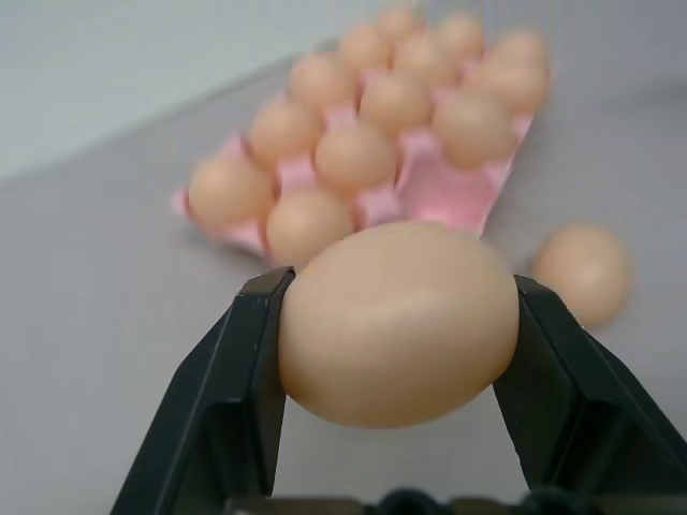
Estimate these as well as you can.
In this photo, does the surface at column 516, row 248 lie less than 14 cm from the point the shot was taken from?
no

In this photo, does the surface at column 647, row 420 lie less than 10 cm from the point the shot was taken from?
yes

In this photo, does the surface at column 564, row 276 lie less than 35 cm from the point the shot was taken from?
yes

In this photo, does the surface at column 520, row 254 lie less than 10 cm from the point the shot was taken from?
no

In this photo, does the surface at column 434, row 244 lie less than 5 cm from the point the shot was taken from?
no

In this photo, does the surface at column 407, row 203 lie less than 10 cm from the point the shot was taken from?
no

